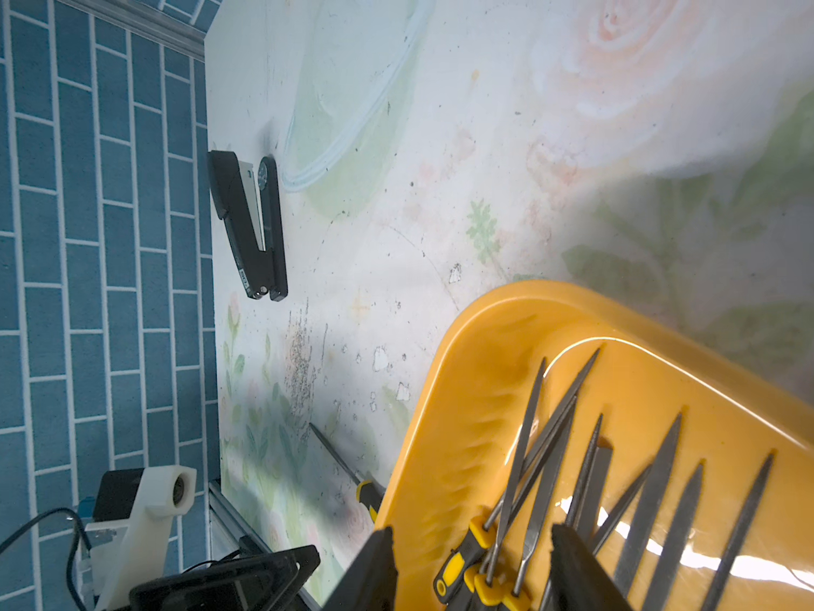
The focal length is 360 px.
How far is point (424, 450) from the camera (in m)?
0.165
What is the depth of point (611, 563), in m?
0.164
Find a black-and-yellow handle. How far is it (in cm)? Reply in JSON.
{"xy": [477, 542], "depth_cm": 20.4}
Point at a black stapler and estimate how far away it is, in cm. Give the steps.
Location: (250, 214)
Opposite edges: (242, 162), (255, 298)
Size in pixels = sqrt((255 - 242)^2 + (298 - 162)^2) = 137 px
Real size: about 14.2 cm
Depth = focal length * real size / size in pixels = 360 * 14.2 / 137 = 37.3 cm
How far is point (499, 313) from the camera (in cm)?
13.1
